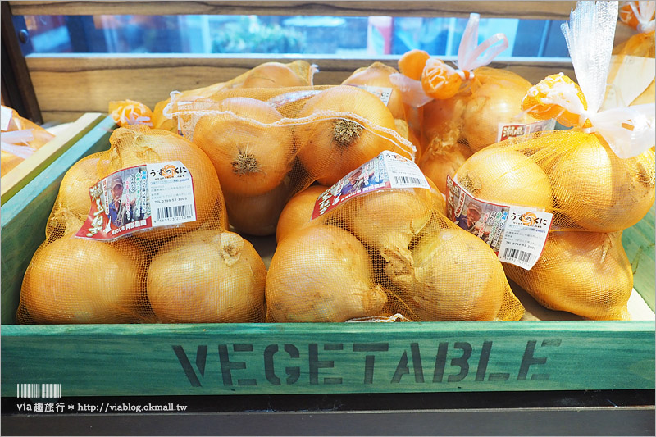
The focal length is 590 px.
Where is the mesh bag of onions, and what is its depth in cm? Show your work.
Pixel: (384, 254)
Endpoints: (278, 244), (502, 269)
Apparent size = √((502 - 278)² + (269 - 244)²) = 225 px
Real size ≈ 15.8 cm
Distance = focal length × real size / apparent size = 590 × 15.8 / 225 = 41.4 cm
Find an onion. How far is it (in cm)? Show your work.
Pixel: (580, 275)
Endpoints: (503, 267), (631, 280)
Apparent size = √((631 - 503)² + (280 - 267)²) = 129 px
Real size ≈ 9.9 cm
Distance = focal length × real size / apparent size = 590 × 9.9 / 129 = 45.3 cm
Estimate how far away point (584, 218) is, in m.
0.444
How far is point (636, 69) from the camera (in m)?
0.617
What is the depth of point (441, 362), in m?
0.398
